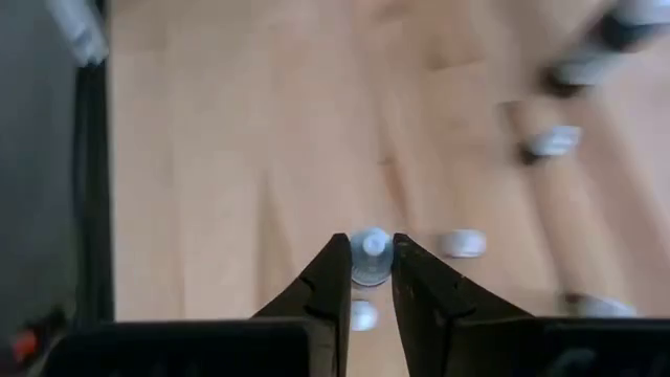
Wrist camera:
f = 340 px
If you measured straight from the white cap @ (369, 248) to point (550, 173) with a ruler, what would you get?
22.2 cm
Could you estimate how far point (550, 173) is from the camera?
25.8 cm
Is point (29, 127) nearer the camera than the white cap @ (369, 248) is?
no
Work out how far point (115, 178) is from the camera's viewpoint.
26.9 cm
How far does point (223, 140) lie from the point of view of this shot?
27.3 cm
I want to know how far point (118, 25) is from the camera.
30.5 cm
